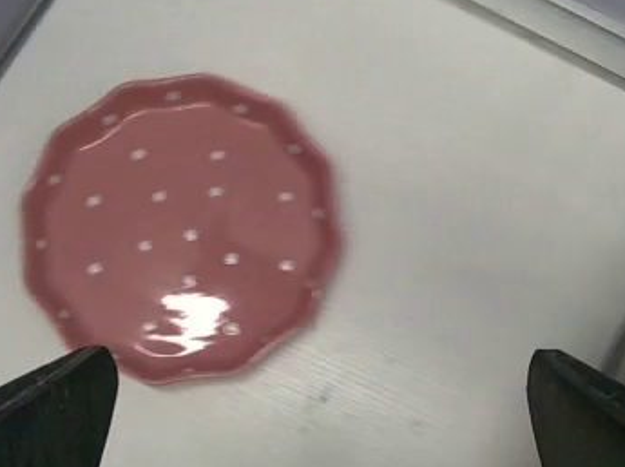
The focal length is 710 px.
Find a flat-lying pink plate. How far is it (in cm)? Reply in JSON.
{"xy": [180, 228], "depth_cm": 44.6}
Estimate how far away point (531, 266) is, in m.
0.459
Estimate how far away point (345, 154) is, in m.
0.469
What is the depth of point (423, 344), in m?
0.445
